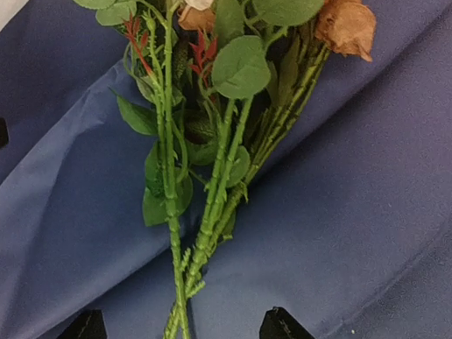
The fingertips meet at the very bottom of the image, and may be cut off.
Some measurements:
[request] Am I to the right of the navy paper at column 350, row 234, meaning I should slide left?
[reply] No.
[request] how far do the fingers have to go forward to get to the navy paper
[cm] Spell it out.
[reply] Eight centimetres.
